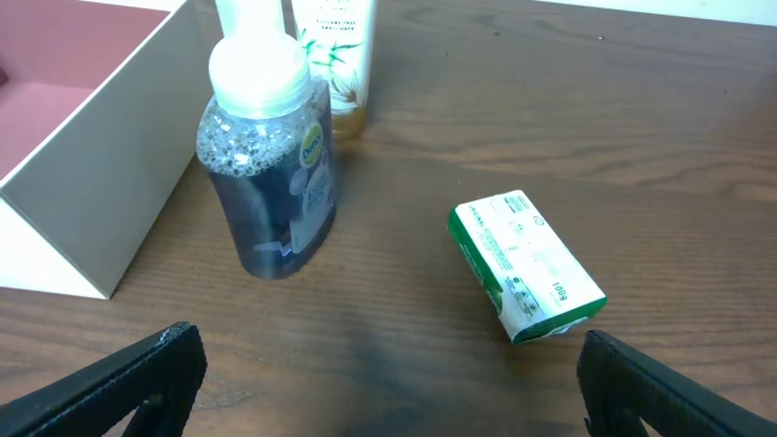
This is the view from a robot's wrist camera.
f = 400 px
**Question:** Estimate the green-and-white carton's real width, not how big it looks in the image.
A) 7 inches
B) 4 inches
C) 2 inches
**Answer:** C) 2 inches

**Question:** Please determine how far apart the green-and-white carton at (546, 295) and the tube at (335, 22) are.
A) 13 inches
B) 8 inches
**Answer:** B) 8 inches

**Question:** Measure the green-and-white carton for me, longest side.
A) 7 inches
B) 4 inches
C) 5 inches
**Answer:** B) 4 inches

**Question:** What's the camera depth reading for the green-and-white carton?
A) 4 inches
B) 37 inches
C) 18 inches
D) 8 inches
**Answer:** D) 8 inches

